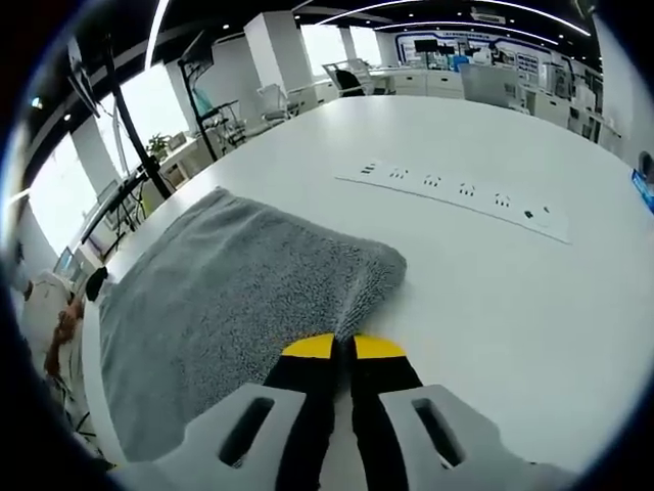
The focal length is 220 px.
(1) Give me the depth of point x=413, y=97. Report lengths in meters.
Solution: 0.604 meters
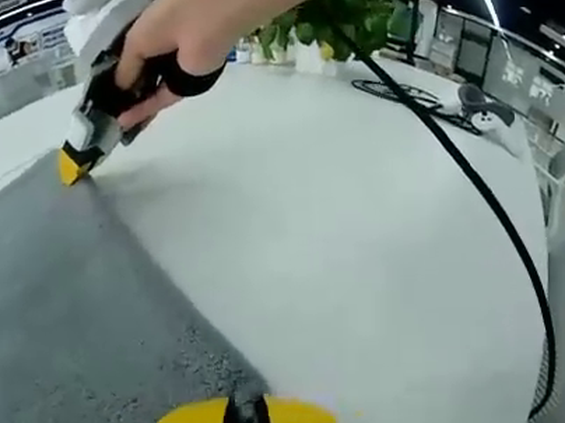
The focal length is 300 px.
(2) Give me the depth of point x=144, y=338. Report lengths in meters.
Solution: 0.124 meters
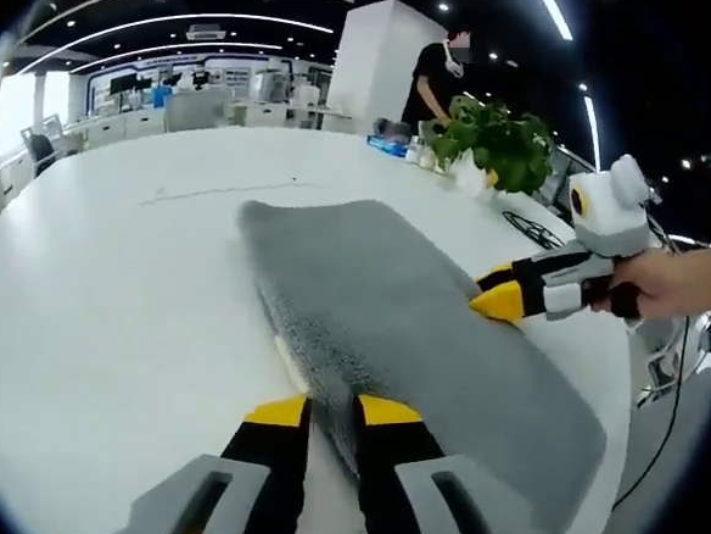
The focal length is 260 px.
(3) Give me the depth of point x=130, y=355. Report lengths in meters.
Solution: 0.101 meters
